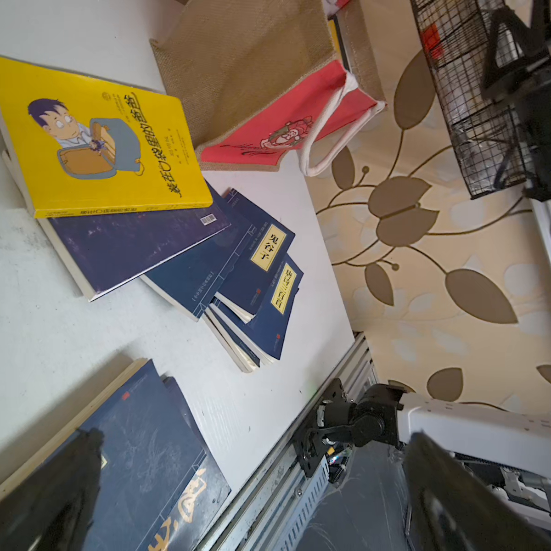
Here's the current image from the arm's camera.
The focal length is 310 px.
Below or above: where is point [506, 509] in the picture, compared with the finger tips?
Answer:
Below.
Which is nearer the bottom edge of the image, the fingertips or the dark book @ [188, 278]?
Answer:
The fingertips.
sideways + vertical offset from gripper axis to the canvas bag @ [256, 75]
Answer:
0.4 cm right / 12.3 cm up.
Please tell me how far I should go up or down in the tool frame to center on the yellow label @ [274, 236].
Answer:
8.6 cm down.
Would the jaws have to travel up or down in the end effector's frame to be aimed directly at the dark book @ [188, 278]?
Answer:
Down.
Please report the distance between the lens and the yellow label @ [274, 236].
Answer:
Approximately 50.0 cm.
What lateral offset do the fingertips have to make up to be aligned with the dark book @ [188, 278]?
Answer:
7.8 cm left.
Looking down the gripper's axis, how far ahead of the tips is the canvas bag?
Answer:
Approximately 39.6 cm.
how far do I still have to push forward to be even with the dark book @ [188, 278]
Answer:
Approximately 26.8 cm.
